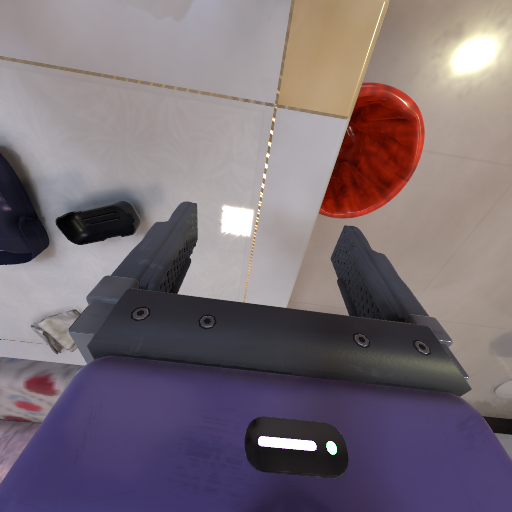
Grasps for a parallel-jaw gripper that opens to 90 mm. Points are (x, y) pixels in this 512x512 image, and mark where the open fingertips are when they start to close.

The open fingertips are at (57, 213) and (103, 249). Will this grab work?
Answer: No

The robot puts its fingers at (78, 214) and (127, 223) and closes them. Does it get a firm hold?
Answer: No

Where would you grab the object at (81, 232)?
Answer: [[88, 197], [117, 238]]

